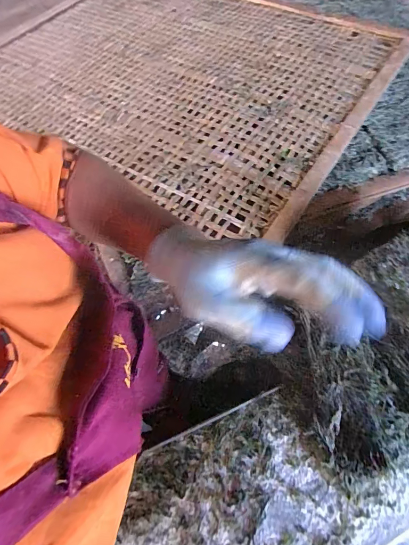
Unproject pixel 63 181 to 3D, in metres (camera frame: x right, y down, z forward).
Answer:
(-0.136, -0.095, 0.349)

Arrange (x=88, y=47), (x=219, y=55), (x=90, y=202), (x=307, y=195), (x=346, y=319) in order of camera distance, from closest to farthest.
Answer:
(x=346, y=319)
(x=90, y=202)
(x=307, y=195)
(x=219, y=55)
(x=88, y=47)

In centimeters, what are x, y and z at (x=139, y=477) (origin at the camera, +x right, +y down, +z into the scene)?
(-7.8, 26.0, 48.7)

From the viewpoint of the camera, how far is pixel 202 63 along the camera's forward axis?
77.5cm

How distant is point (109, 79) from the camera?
803 millimetres

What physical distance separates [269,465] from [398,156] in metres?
0.611

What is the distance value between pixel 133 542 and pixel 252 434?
185 millimetres

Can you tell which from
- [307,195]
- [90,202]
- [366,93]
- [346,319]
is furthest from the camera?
[366,93]

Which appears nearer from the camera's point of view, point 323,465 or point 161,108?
point 323,465

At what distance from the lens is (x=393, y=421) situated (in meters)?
0.425

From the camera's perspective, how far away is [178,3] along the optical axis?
928mm

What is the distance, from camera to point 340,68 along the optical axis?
69.2 centimetres

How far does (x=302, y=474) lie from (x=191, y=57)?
0.870 m

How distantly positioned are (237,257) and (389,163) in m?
0.587

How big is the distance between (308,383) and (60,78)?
34.53 inches

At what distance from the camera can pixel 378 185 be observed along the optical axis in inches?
25.02

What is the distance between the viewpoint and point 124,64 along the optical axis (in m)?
0.817

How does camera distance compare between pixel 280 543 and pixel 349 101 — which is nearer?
pixel 280 543

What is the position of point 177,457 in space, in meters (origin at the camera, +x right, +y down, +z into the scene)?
(-0.030, 0.242, 0.494)

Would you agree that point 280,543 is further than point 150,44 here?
No

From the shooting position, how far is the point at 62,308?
0.960 ft

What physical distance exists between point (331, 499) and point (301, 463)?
53 millimetres

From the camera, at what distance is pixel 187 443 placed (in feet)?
1.642
